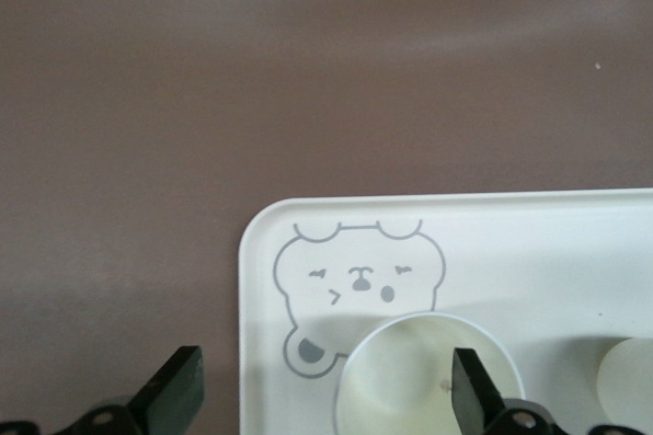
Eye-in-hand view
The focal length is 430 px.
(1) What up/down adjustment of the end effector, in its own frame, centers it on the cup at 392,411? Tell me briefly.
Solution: 5.8 centimetres down in the wrist view.
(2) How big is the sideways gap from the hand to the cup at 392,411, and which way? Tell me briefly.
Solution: About 3.2 centimetres right, I think.
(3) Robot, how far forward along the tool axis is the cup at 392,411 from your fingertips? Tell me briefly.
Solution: 7.0 centimetres.
